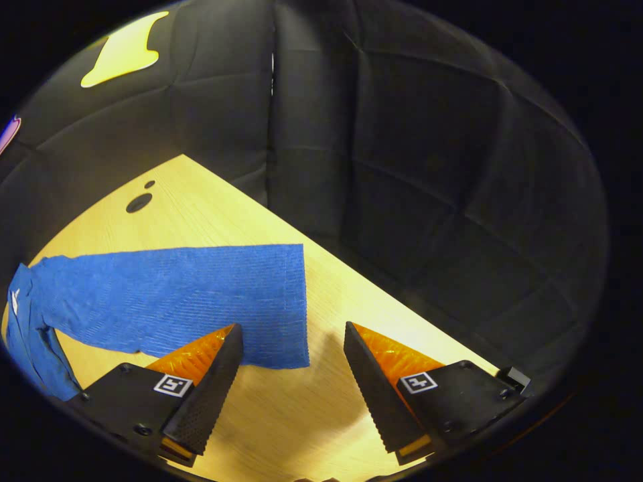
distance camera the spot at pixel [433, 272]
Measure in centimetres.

It's roughly 54.7 cm from the lens.

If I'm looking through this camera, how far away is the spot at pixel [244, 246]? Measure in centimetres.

Close to 20.0 cm.

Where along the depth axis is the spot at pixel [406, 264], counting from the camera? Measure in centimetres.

Roughly 58.9 cm.

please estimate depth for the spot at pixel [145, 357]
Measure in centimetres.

Roughly 11.1 cm.

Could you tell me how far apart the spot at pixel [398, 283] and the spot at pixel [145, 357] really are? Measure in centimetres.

approx 67.2 cm

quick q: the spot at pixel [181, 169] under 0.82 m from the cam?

Yes.

